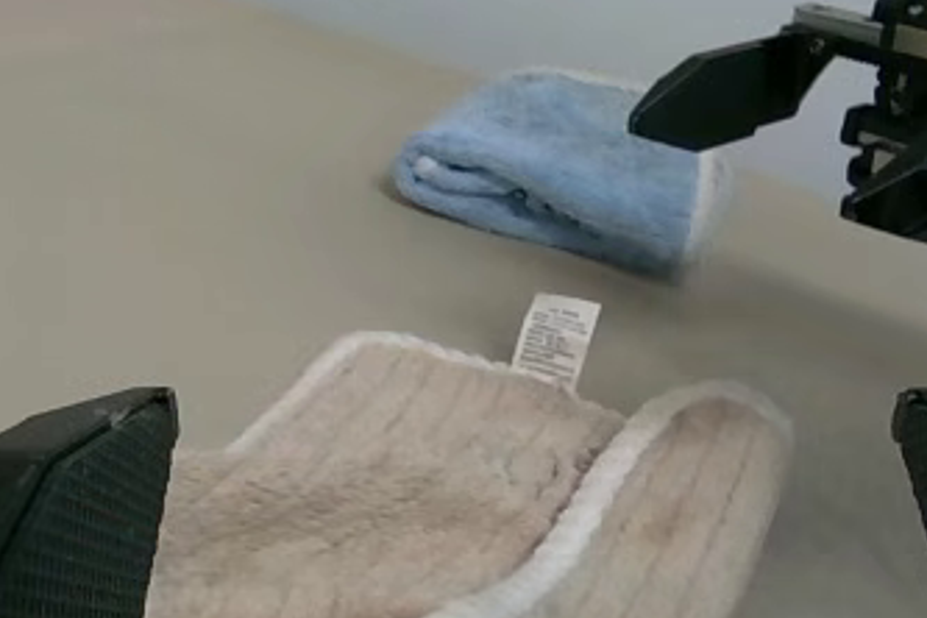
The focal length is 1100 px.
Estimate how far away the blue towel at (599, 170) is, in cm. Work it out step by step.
True size ≈ 13.7 cm
Opposite edges: (435, 125), (720, 204)
Apparent size = √((720 - 435)² + (204 - 125)²) = 296 px
Depth = focal length · true size / apparent size = 1100 · 13.7 / 296 = 50.9 cm
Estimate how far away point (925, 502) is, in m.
0.099
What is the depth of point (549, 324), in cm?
40.0
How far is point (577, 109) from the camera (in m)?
0.535
